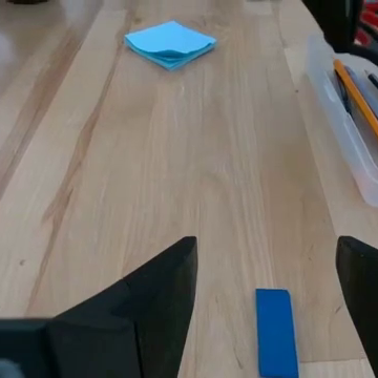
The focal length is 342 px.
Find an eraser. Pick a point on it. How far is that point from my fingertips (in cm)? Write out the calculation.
Where the fingertips would meet: pixel (266, 249), depth ≈ 10.9 cm
Eraser: pixel (275, 331), depth ≈ 18.6 cm
Ahead = object depth - fingertip depth = 18.6 - 10.9 = 7.7 cm
Right of the fingertips ≈ 1.3 cm
Down from the fingertips ≈ 5.8 cm
Straight-line distance = √(ahead² + right² + down²) = √(7.7² + 1.3² + 5.8²) = 9.7 cm
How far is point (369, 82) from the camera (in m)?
0.362
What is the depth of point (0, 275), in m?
0.201
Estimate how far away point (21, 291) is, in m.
0.196
